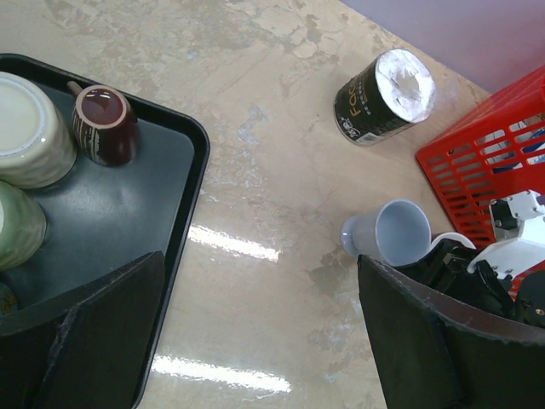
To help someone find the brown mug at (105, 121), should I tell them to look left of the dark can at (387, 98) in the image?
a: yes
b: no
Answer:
a
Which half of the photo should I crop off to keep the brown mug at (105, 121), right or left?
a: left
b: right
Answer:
b
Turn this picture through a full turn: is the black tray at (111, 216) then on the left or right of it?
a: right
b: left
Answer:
b
